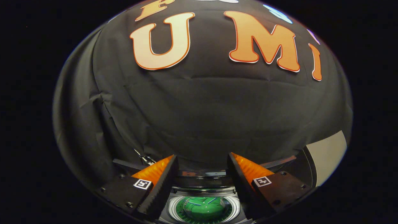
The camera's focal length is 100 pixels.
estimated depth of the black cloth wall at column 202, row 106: 45.3cm.
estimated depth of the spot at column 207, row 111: 46.3cm.
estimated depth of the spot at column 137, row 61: 35.1cm.
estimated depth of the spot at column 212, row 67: 35.1cm.
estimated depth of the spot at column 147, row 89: 44.2cm.
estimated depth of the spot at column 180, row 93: 43.4cm.
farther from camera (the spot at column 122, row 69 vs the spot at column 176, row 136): The spot at column 176, row 136.
